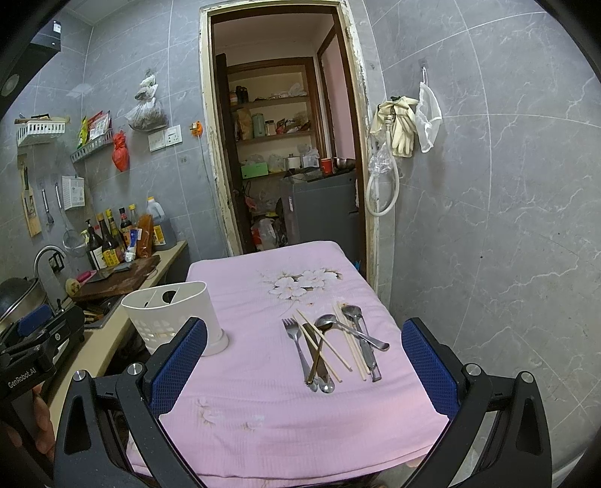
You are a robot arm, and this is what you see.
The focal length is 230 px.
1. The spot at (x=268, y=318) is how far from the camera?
It's roughly 46.4 centimeters from the lens.
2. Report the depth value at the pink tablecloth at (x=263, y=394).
The pink tablecloth at (x=263, y=394) sits about 29.1 centimeters away.
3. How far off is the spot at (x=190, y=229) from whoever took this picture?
The camera is 101.3 centimeters from the spot at (x=190, y=229).
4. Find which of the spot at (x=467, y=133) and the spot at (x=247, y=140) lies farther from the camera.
the spot at (x=247, y=140)
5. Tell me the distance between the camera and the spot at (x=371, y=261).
Somewhere near 127.4 centimeters.
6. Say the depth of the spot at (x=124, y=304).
That's 33.9 centimeters.
